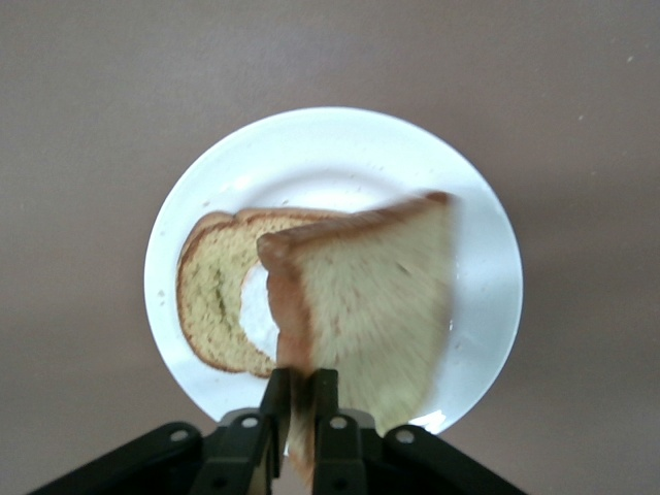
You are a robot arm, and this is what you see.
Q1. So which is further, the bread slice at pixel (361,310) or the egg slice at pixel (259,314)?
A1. the egg slice

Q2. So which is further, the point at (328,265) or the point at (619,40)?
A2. the point at (619,40)

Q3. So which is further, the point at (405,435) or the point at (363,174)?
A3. the point at (363,174)

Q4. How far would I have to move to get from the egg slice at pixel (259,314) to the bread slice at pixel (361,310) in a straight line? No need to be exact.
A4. roughly 0.10 m

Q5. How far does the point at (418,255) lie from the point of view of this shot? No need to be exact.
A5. roughly 0.17 m

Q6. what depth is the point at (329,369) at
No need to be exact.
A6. roughly 0.16 m

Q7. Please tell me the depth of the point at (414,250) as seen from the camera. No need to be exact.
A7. roughly 0.17 m

